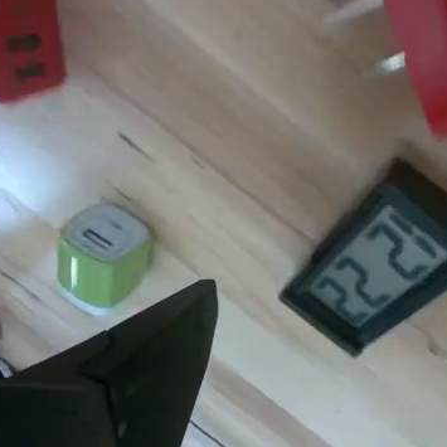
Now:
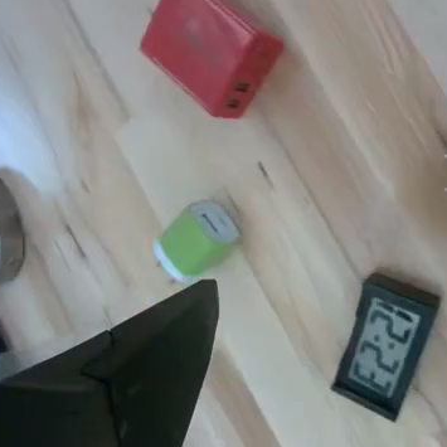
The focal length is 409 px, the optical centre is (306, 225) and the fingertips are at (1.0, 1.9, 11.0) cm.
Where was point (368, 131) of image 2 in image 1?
[216, 29]
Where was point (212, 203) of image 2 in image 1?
[98, 206]
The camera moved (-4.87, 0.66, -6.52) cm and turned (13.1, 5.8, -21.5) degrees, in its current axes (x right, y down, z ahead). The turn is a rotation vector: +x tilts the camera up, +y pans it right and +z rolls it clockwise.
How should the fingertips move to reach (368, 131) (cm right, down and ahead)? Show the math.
Same point in image 1: (216, 29)
Lens distortion: small
Without the rotation = (216, 29) rotated by (-13.1, -5.8, 21.5) degrees = (239, 105)
Disparity in x = 239 − 368 = -129 px
Pixels from centre = 239 − 306 = -67 px
Depth = (focal length × move right − pixels from centre × move ahead) / disparity = (409 × (-4.87) − (-67) × (-6.52)) / (-129) = (-1991.83 − 436.84) / (-129) = -2428.67 / (-129) = 18.8 cm
Right of the camera = (x − centre x) × depth / focal length = (368 − 306) × 18.8 / 409 = 2.8 cm
Down from the camera = (y − centre y) × depth / focal length = (131 − 225) × 18.8 / 409 = -4.3 cm
From the fingertips = (right, down, depth) − fingertips = (2.8, -4.3, 18.8) − (1.0, 1.9, 11.0) = (1.8, -6.2, 7.8) cm
Would closing now pinch that exact spot? no
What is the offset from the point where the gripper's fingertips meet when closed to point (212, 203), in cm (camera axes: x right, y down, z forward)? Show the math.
Same point in image 1: (98, 206)
Lens distortion: small
Without the rotation = (98, 206) rotated by (-13.1, -5.8, 21.5) degrees = (51, 212)
Disparity in x = 51 − 212 = -161 px
Pixels from centre = 51 − 306 = -255 px
Depth = (focal length × move right − pixels from centre × move ahead) / disparity = (409 × (-4.87) − (-255) × (-6.52)) / (-161) = (-1991.83 − 1662.6) / (-161) = -3654.43 / (-161) = 22.7 cm
Right of the camera = (x − centre x) × depth / focal length = (212 − 306) × 22.7 / 409 = -5.2 cm
Down from the camera = (y − centre y) × depth / focal length = (203 − 225) × 22.7 / 409 = -1.2 cm
From the fingertips = (right, down, depth) − fingertips = (-5.2, -1.2, 22.7) − (1.0, 1.9, 11.0) = (-6.2, -3.1, 11.7) cm
Would closing now pinch that exact spot? no
